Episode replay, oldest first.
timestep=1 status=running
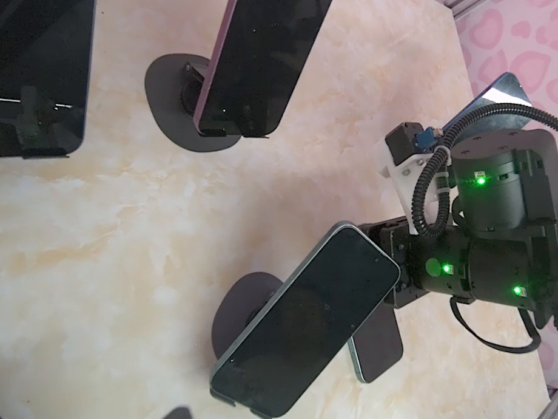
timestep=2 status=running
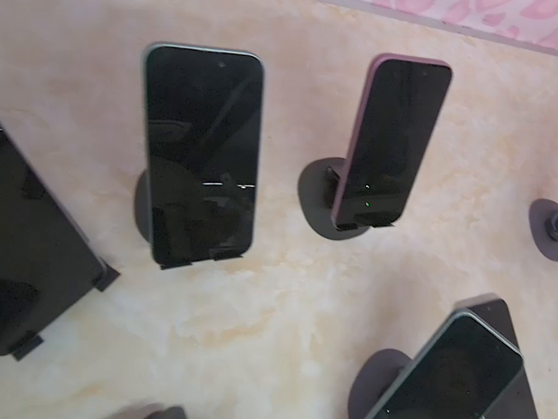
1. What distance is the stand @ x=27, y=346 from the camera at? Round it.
30 cm
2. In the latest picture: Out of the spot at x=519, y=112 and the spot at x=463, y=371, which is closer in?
The spot at x=463, y=371
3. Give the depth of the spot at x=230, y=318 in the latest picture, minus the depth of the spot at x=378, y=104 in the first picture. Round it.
-17 cm
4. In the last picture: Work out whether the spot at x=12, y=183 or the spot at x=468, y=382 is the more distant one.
The spot at x=468, y=382
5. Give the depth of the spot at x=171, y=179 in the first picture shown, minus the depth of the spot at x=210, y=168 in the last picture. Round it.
5 cm
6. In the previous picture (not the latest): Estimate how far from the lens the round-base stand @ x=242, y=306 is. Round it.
36 cm
